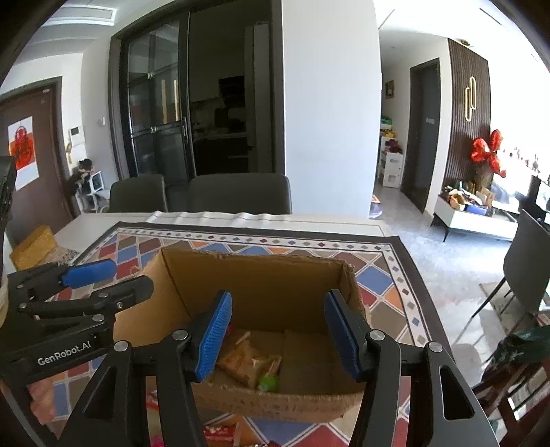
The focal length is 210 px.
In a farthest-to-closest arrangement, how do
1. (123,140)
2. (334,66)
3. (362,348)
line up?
1. (123,140)
2. (334,66)
3. (362,348)

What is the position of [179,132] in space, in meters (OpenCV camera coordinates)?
(-0.774, -0.819, 1.389)

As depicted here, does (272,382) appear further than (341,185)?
No

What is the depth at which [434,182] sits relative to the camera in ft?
6.475

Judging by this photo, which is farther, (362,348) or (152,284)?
(152,284)

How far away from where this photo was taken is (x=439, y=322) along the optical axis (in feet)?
0.919

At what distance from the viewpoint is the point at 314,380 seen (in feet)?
0.746

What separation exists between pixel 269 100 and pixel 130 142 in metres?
1.301

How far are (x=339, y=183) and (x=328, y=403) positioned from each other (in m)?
1.353

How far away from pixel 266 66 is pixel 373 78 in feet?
2.279

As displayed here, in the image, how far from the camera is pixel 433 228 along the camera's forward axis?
1998mm

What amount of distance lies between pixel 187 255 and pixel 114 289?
13.4 cm

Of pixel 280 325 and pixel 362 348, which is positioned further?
pixel 280 325

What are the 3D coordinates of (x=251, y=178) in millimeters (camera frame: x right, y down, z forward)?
(-89, -191, 679)

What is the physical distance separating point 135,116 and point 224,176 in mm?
1508

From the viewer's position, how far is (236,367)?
22.8cm

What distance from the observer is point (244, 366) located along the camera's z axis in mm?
228

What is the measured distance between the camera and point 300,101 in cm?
107.4

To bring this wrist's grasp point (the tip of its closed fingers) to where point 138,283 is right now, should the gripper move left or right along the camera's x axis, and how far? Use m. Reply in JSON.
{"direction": "left", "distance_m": 0.099}

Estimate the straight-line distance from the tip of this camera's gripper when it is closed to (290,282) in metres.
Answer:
0.110

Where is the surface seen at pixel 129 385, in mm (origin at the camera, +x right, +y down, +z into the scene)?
(-49, 49, 44)

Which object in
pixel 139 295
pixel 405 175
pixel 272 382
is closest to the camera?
pixel 139 295

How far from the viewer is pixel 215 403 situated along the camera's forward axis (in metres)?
0.156

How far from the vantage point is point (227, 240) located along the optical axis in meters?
0.539

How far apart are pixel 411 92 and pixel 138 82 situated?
3.485m

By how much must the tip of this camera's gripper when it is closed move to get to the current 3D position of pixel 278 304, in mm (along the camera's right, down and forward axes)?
(0, 49, 132)

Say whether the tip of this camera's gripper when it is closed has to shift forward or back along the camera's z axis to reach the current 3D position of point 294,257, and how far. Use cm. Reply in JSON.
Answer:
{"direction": "forward", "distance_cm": 9.7}
